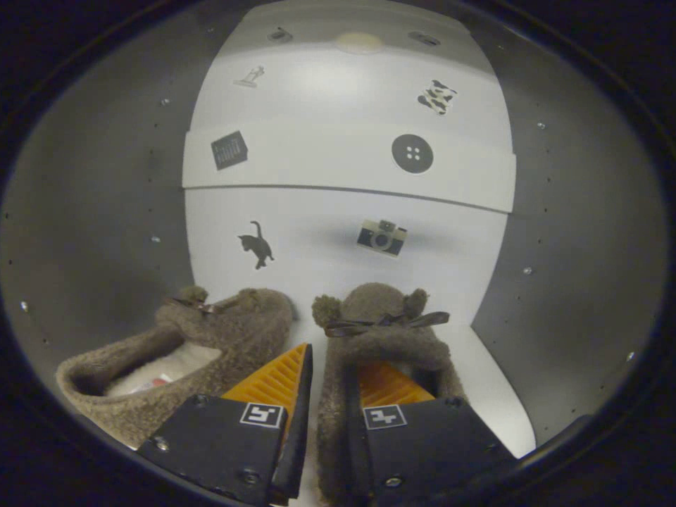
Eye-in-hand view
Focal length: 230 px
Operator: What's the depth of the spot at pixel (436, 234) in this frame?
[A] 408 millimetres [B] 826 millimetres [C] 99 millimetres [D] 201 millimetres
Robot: [D] 201 millimetres
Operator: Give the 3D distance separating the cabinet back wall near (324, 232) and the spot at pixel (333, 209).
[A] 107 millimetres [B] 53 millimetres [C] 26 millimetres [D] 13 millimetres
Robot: [C] 26 millimetres
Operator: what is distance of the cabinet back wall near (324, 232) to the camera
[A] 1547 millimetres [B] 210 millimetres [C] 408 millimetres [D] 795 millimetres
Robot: [B] 210 millimetres
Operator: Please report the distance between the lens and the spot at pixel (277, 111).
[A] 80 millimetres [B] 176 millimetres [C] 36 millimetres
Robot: [B] 176 millimetres
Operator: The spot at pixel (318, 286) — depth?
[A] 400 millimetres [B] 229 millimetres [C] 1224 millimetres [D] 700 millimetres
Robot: [B] 229 millimetres
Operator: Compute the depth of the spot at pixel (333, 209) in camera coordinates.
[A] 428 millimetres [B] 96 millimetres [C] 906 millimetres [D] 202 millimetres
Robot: [D] 202 millimetres
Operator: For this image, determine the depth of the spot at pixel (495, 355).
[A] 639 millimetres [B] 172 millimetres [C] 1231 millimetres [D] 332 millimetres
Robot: [B] 172 millimetres
